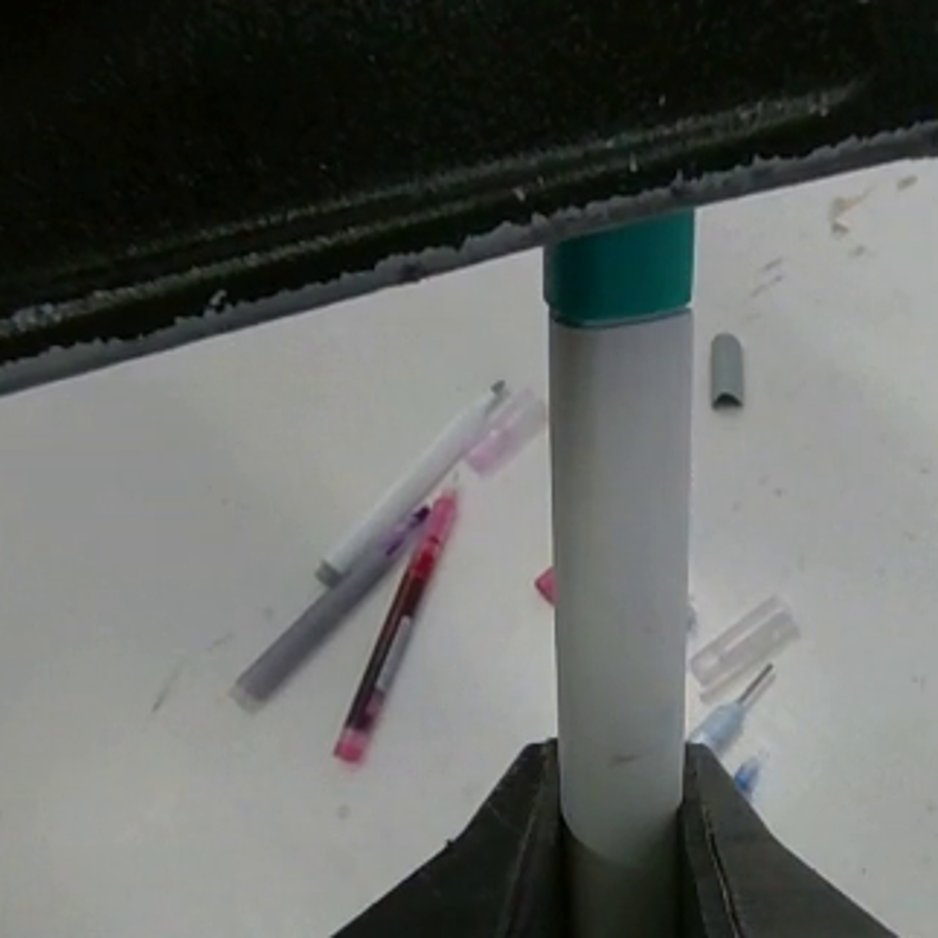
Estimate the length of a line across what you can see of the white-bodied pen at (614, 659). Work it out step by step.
Physical span ~ 1.2 cm
Endpoints: (555, 659), (682, 661)
Span in the image = sqrt((682 - 555)**2 + (661 - 659)**2) = 127 px
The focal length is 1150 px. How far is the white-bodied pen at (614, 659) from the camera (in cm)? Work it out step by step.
Distance from the camera = focal length * physical span / span in the image = 1150 * 1.2 / 127 = 10.9 cm
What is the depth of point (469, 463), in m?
0.47
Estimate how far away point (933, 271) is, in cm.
46.5
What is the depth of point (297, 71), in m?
0.06
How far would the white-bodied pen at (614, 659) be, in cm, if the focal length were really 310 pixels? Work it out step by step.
Distance from the camera = focal length * physical span / span in the image = 310 * 1.2 / 127 = 2.9 cm
